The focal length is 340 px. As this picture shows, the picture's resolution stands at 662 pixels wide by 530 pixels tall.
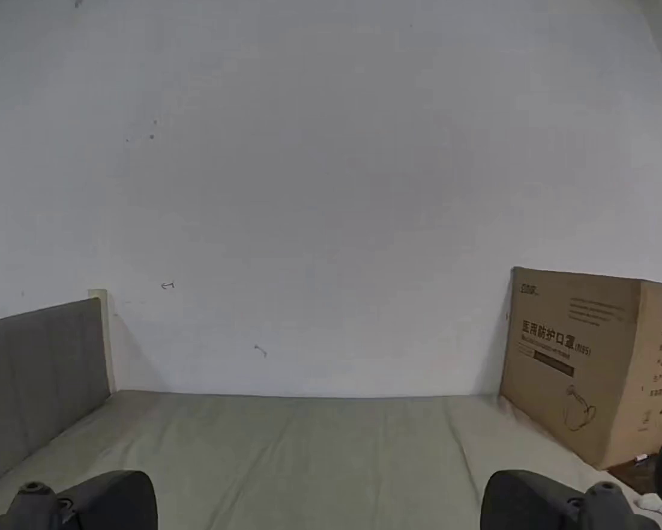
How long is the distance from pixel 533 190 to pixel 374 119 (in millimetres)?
654

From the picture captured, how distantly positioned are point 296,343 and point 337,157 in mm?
643

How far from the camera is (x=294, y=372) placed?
1126 mm

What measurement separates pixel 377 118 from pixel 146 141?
82.0 centimetres

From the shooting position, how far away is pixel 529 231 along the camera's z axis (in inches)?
46.05

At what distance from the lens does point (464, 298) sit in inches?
45.90

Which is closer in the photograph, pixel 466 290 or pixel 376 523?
pixel 376 523

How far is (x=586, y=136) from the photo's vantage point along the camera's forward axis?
116.4cm

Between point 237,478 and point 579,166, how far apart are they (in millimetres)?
1623

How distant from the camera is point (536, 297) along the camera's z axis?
1025mm

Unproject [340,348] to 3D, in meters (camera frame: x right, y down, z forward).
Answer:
(0.032, 0.282, 1.137)

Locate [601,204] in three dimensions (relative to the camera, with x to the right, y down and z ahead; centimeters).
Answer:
(115.5, -31.0, 117.2)

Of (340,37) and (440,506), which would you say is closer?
(440,506)

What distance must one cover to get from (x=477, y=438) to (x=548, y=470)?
0.227m

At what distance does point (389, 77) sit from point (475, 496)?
1.292m

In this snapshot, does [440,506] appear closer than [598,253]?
Yes

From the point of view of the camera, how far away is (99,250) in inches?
42.50

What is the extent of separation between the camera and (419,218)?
115.1 centimetres

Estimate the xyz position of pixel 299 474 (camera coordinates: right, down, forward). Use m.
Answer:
(-0.067, 0.451, 0.642)

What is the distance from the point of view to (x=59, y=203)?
1.065 metres

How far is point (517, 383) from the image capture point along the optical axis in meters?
1.065
